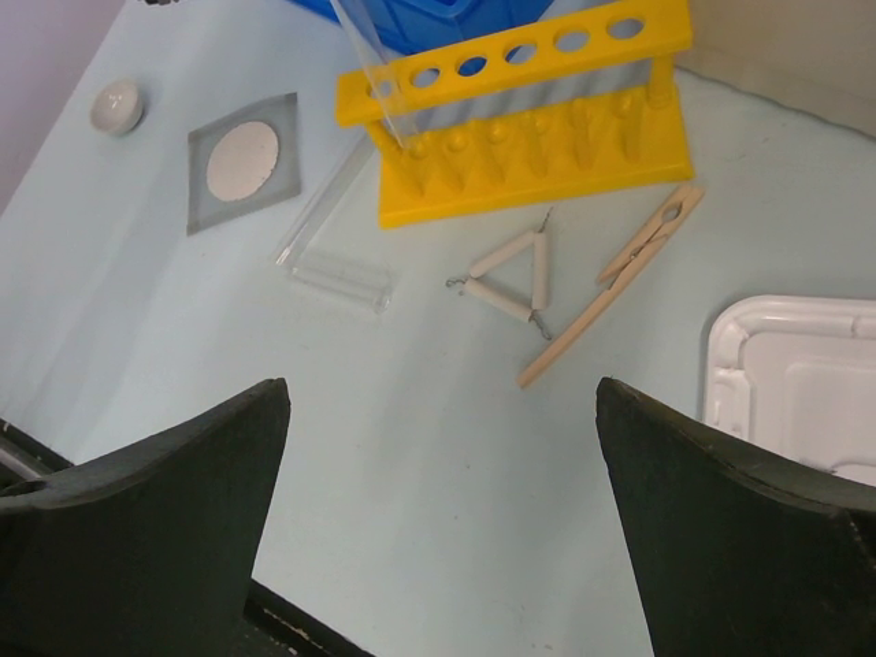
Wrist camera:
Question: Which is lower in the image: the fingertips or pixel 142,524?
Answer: In the image, pixel 142,524 appears lower than the fingertips.

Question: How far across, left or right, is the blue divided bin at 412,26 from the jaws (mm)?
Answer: About 24 millimetres to the left.

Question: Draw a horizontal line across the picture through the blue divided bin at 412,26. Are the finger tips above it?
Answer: No.

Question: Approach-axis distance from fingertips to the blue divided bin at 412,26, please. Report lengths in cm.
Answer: Approx. 38.0 centimetres.

